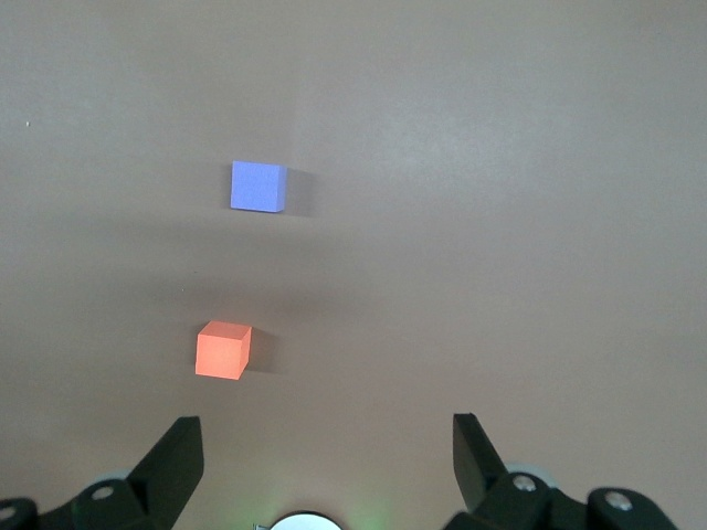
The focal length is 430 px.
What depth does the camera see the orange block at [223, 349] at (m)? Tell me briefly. 0.600 m, roughly.
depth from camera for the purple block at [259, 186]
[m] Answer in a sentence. It's roughly 0.552 m from the lens.
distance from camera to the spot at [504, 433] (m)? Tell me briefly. Maybe 0.678 m.
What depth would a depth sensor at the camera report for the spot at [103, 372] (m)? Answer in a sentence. I'd say 0.670 m.
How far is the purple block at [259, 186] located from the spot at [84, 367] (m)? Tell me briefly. Around 0.418 m.
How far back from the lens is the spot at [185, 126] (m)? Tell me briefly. Approximately 0.593 m.
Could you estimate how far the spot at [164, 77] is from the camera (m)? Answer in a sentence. That's 0.581 m.
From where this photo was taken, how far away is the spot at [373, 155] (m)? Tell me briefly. 0.597 m, roughly.
